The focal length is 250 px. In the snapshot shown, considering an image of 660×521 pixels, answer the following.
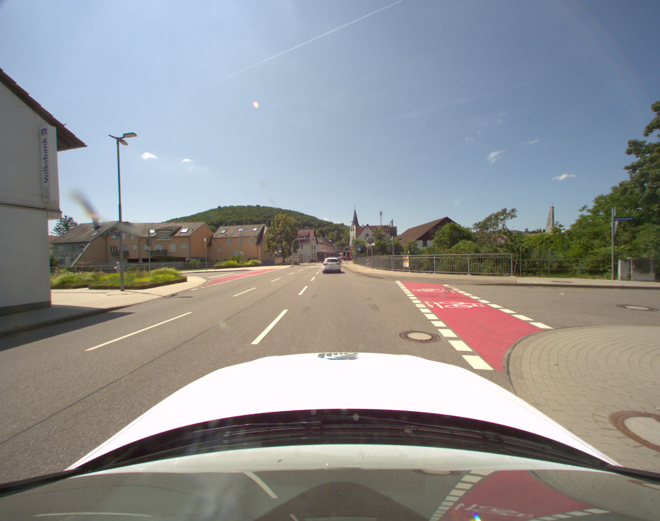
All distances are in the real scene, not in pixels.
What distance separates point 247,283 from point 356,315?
10902 mm

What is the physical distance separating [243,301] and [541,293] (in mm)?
11295

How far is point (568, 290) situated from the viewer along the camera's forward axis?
10213mm

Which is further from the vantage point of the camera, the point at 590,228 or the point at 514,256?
the point at 590,228

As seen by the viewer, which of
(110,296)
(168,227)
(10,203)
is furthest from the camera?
(168,227)

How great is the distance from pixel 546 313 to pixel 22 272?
15643 mm

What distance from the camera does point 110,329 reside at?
5926 mm

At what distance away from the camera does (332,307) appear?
762 cm

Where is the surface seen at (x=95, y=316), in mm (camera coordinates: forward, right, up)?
(7549, -7319, -1737)

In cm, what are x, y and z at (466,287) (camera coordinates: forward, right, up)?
(1155, 617, -130)

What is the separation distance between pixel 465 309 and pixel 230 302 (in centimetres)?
773

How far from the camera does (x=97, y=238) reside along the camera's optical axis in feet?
169

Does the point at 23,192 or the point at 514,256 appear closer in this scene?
the point at 23,192

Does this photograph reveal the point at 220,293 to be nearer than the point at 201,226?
Yes

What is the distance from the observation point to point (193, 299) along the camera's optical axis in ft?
33.6

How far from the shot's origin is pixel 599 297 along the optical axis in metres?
8.49

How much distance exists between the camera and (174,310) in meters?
7.80

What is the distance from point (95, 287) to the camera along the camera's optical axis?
48.2 ft

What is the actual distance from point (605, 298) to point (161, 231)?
6246 cm

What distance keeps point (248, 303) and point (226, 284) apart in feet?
26.9

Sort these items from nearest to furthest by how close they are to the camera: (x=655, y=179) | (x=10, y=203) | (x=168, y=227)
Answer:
(x=10, y=203) < (x=655, y=179) < (x=168, y=227)

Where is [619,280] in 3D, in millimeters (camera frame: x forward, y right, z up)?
(11390, 13149, -1000)

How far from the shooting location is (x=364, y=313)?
699cm
